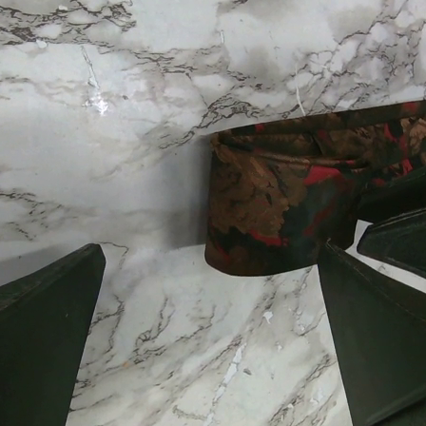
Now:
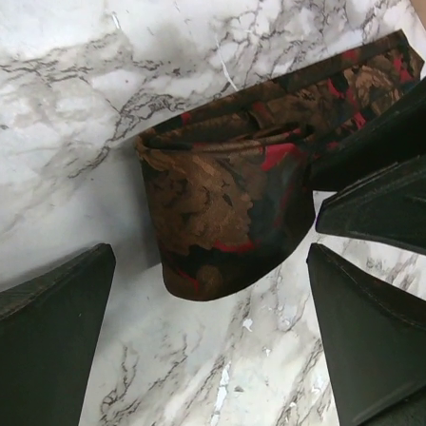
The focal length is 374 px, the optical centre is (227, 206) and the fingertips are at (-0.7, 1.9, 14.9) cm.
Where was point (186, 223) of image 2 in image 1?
[232, 208]
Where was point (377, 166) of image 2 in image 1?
[422, 205]
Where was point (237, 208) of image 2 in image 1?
[275, 207]
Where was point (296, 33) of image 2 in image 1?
[364, 77]
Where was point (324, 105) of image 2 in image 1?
[378, 145]
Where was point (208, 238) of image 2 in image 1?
[246, 224]
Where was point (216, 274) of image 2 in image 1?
[245, 255]
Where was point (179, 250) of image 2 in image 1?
[221, 228]
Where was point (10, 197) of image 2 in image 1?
[116, 150]
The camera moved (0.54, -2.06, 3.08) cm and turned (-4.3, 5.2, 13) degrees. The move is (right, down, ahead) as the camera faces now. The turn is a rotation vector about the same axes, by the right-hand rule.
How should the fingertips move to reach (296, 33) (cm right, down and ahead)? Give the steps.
Same point in image 1: (364, 77)
Lens distortion: small
With the camera's turn undone = (364, 77) rotated by (4.3, -5.2, -13) degrees = (295, 24)
Shift in y = 24 − 33 = -9 px, too small to triangulate
Estimated depth ≈ 24.0 cm
Right of the camera = (x − centre x) × depth ÷ focal length = (296 − 227) × 24.0 ÷ 374 = 4.4 cm
Down from the camera = (y − centre y) × depth ÷ focal length = (33 − 206) × 24.0 ÷ 374 = -11.1 cm
Offset = (right, down, depth) − fingertips = (4.4, -11.1, 24.0) − (-0.7, 1.9, 14.9) = (5.1, -13.0, 9.1) cm
Between the fingers? no
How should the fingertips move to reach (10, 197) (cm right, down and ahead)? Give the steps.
Same point in image 1: (116, 150)
Lens distortion: small
With the camera's turn undone = (116, 150) rotated by (4.3, -5.2, -13) degrees = (63, 151)
Shift in x = 63 − 10 = 53 px
Pixels from centre = 63 − 227 = -164 px
Depth = (focal length × move right − pixels from centre × move ahead) ÷ shift = (374 × 0.54 − (-164) × 3.08) ÷ 53 = (201.96 − (-505.12)) ÷ 53 = 707.08 ÷ 53 = 13.3 cm
Right of the camera = (x − centre x) × depth ÷ focal length = (10 − 227) × 13.3 ÷ 374 = -7.7 cm
Down from the camera = (y − centre y) × depth ÷ focal length = (197 − 206) × 13.3 ÷ 374 = -0.3 cm
Offset = (right, down, depth) − fingertips = (-7.7, -0.3, 13.3) − (-0.7, 1.9, 14.9) = (-7.0, -2.2, -1.6) cm
Between the fingers? no
